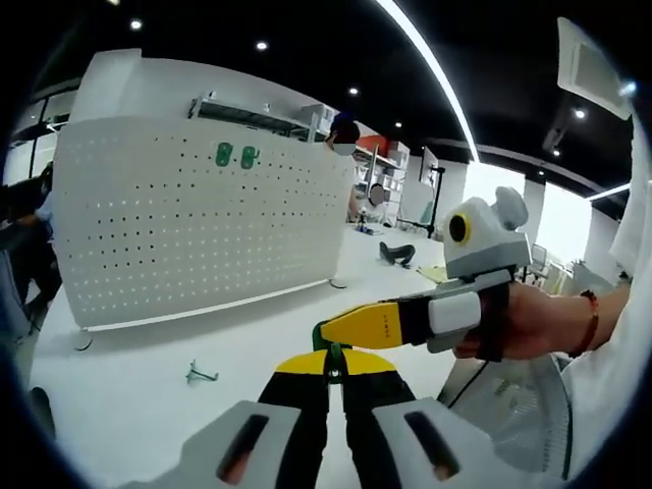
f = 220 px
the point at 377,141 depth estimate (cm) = 434.3
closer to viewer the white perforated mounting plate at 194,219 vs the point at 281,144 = white perforated mounting plate at 194,219
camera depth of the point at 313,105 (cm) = 260.9
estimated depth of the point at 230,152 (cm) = 33.2
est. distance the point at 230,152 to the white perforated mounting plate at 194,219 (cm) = 13.8
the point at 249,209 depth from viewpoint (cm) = 40.1
